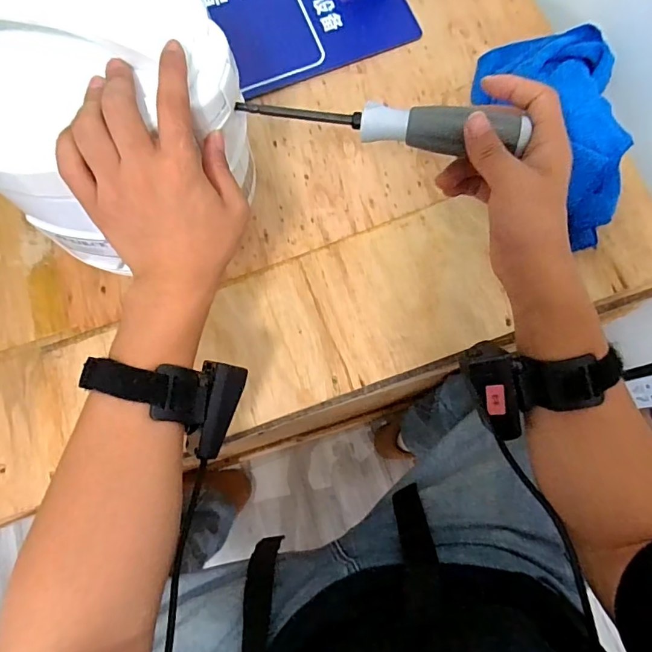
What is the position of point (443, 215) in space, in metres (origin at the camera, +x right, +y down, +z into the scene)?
(0.120, -0.113, 0.476)

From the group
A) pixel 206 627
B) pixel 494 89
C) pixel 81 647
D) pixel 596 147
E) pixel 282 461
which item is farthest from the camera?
pixel 282 461

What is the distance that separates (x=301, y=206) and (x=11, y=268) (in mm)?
304

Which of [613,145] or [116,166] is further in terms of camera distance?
[613,145]

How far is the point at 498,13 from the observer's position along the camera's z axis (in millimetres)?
529

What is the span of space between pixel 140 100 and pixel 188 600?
485 mm

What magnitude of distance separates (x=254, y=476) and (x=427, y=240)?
743mm

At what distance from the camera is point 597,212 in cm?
41.6

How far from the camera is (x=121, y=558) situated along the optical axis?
0.252 m

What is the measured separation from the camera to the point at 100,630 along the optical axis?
23.6 centimetres

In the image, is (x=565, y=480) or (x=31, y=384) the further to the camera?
(x=31, y=384)

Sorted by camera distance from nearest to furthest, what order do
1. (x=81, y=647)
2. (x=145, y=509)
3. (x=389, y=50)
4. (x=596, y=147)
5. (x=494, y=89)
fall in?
(x=81, y=647), (x=145, y=509), (x=494, y=89), (x=596, y=147), (x=389, y=50)

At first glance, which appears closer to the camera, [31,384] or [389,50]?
[31,384]

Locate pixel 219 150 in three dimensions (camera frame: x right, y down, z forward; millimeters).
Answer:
(-74, -122, 322)

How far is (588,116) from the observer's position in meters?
0.417

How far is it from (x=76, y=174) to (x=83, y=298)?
225 mm

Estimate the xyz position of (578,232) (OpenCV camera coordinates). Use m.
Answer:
(0.227, -0.084, 0.418)

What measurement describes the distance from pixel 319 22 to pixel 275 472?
2.750 ft

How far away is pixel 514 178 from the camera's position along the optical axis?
11.16 inches

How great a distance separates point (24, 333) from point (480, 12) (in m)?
0.604

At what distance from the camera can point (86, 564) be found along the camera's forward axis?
0.788 ft

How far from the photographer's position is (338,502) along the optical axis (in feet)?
3.215

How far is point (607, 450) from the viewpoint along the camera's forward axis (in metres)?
0.302
